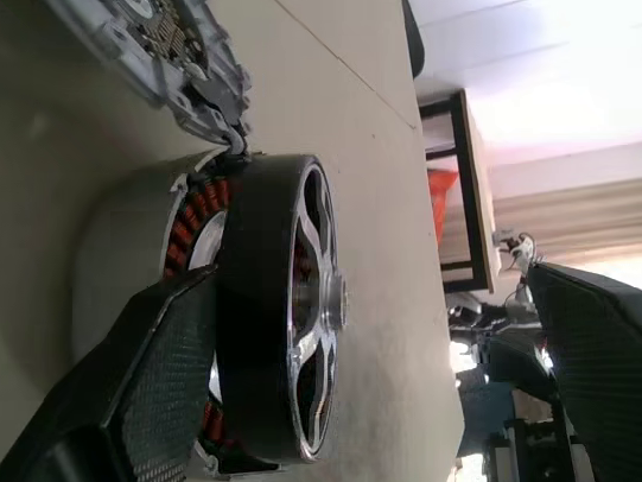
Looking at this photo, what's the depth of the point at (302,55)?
approx. 27.8 centimeters
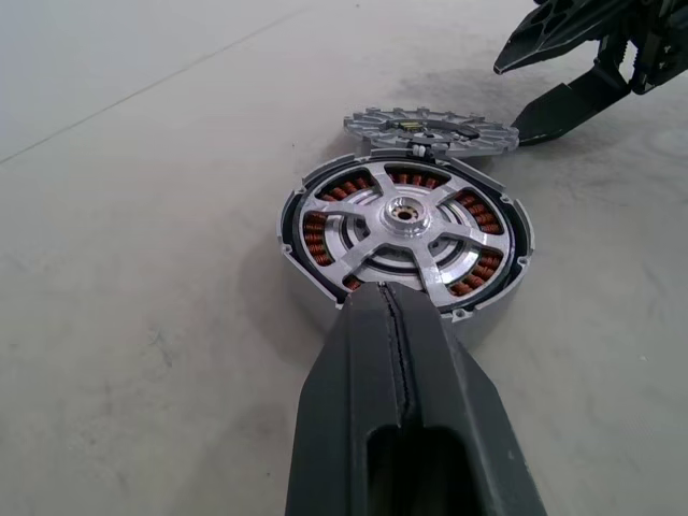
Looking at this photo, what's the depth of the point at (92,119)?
approx. 27.2 centimeters
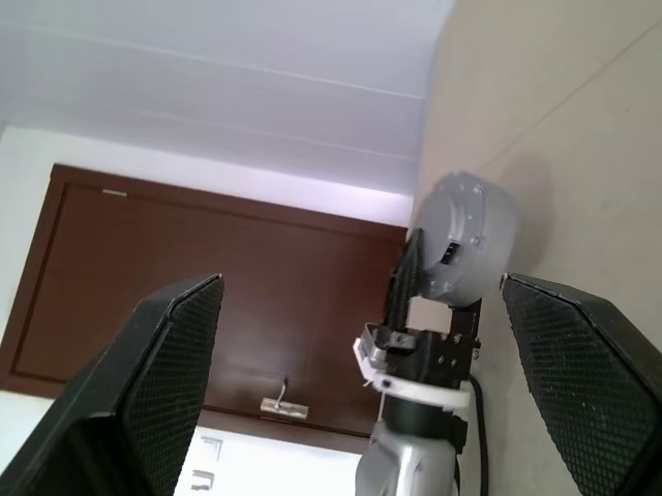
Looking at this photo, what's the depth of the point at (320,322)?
approx. 117.4 centimeters
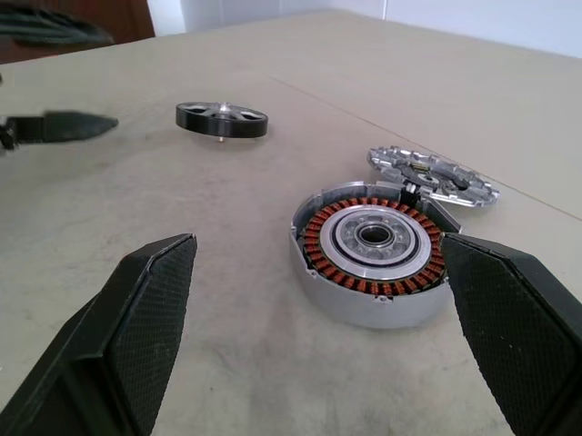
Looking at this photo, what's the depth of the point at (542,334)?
approx. 6.2 centimeters
